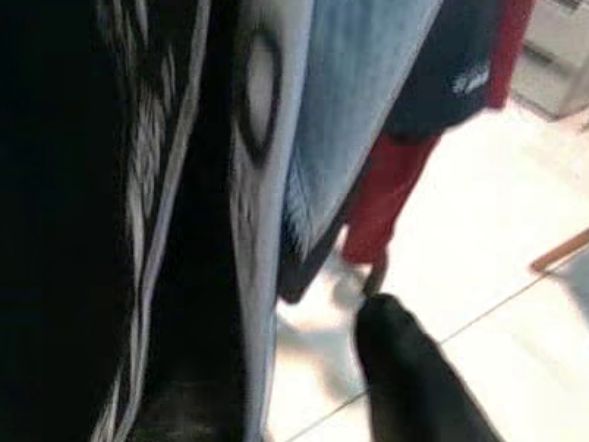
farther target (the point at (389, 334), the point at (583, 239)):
the point at (583, 239)
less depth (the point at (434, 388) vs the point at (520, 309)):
the point at (434, 388)
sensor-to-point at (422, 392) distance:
8 centimetres
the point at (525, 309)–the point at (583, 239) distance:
15 centimetres
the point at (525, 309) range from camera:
102 centimetres
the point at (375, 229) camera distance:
91 centimetres
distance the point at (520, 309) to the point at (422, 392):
101 centimetres
